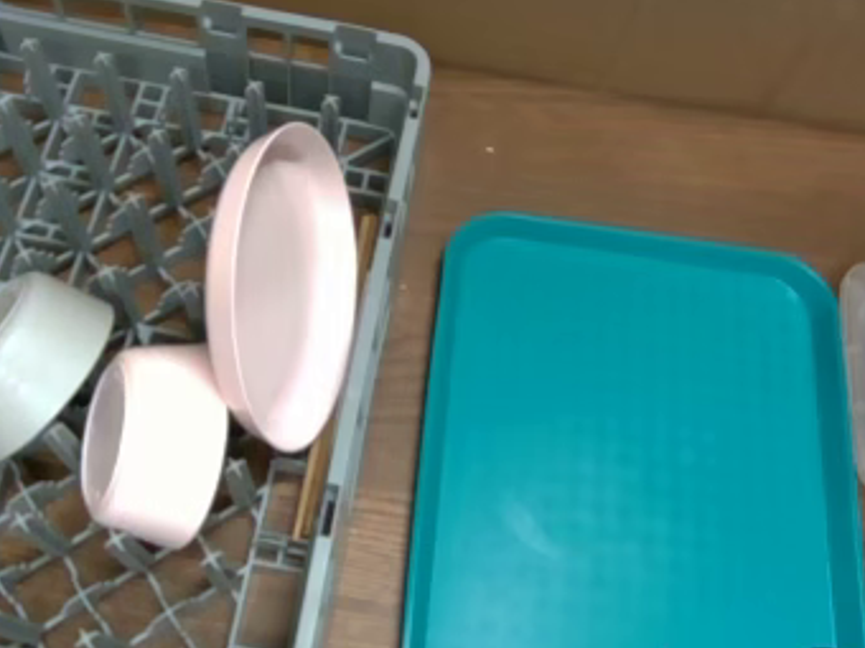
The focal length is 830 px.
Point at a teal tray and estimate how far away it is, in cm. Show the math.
Position in the image: (634, 570)
Opposite edges: (415, 505), (860, 553)
Size in the image = √((860 - 415)² + (553 - 505)²) = 448 px
Actual size ≈ 30.4 cm
Distance from the camera = focal length · actual size / size in the image = 830 · 30.4 / 448 = 56.3 cm
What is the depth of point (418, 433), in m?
0.573
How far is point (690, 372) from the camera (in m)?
0.607
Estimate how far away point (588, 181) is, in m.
0.666
